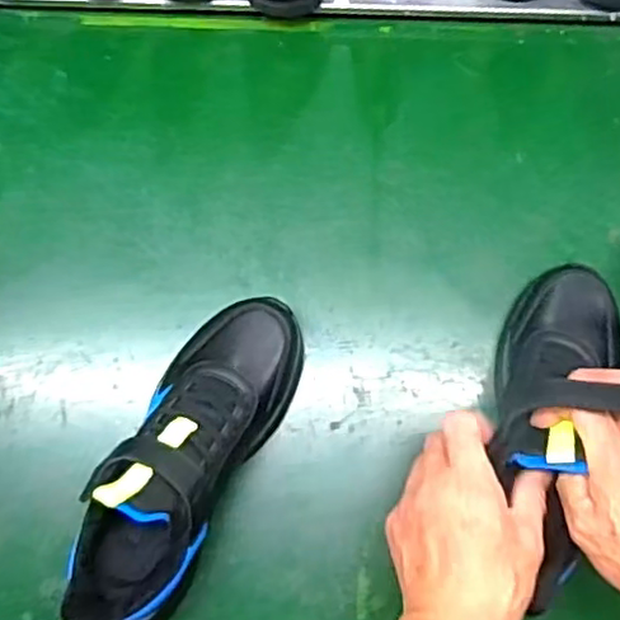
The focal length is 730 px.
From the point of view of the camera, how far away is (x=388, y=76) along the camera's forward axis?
2.151 feet

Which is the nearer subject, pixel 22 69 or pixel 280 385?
pixel 280 385

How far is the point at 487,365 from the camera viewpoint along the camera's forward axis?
61.6cm

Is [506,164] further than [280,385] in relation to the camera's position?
Yes

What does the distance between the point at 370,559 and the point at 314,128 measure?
360 millimetres

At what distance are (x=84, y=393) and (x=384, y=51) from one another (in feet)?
1.33

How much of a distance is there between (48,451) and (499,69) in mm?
522

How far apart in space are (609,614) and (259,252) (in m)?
0.40

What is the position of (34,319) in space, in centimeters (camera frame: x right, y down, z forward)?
(-23.4, 0.4, 63.6)

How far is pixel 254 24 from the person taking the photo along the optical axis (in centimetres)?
67.0

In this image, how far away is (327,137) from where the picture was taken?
635 millimetres

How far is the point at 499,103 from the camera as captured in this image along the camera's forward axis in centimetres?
65.6

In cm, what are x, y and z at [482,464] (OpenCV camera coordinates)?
(10.6, 9.1, 45.5)

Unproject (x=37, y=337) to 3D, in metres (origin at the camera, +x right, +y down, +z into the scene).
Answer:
(-0.231, 0.019, 0.633)

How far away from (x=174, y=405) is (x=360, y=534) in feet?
0.59

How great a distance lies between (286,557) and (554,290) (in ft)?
0.97

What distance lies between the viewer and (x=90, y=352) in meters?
0.63

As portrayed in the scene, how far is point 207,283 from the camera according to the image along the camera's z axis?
2.086 feet

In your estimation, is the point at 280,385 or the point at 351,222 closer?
the point at 280,385

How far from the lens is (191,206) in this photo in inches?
25.33

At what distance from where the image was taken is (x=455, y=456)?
461 millimetres
